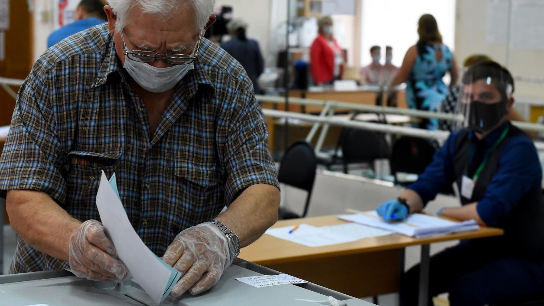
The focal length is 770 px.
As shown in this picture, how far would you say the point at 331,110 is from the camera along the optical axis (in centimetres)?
534

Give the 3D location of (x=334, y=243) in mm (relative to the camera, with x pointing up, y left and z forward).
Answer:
(-322, -224, 2736)

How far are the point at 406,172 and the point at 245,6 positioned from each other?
10.0ft

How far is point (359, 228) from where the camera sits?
2982mm

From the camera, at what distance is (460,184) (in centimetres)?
327

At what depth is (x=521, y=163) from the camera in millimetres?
3033

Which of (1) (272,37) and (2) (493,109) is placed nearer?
(2) (493,109)

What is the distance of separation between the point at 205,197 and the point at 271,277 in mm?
263

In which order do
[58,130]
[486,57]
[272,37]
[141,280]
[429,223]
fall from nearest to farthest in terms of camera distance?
[141,280], [58,130], [429,223], [486,57], [272,37]

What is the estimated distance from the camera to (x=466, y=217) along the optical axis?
3100 mm

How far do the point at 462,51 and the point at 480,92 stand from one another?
62.3 inches

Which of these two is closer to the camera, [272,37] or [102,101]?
[102,101]

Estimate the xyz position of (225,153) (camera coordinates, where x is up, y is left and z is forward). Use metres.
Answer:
(0.00, 0.10, 1.63)

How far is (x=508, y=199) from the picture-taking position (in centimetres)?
299

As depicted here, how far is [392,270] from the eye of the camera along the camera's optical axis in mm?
3255

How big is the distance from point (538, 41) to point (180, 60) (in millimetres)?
3263

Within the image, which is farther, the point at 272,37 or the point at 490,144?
the point at 272,37

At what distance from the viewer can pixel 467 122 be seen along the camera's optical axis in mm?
3166

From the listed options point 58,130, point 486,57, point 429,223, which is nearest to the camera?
point 58,130

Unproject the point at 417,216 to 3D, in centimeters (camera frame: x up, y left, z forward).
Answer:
(-26, -61, 320)

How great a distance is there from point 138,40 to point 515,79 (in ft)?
10.8

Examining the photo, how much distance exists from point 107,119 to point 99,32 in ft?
0.67

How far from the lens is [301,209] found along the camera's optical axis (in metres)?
5.28
